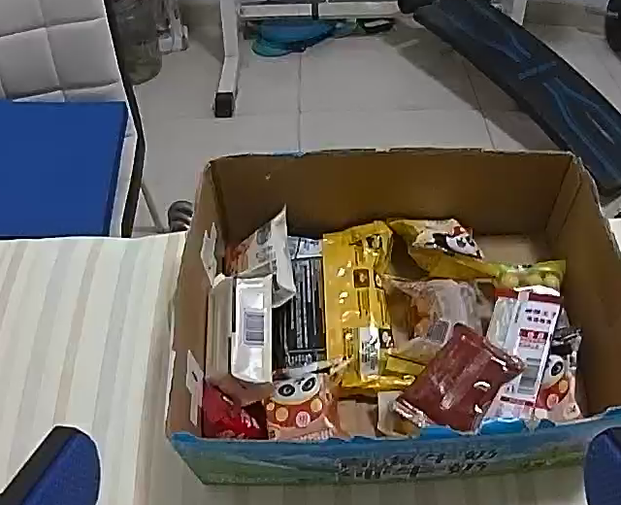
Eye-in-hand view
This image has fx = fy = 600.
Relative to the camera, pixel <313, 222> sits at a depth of 0.560 metres.
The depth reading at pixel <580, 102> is 1.630 metres.
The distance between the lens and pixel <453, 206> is 0.543 metres.
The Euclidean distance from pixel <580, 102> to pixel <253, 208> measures 1.447 metres.
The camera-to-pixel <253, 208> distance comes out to 0.546 metres.
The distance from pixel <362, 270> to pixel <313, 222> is 0.081 metres.
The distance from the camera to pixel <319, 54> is 2.080 metres.
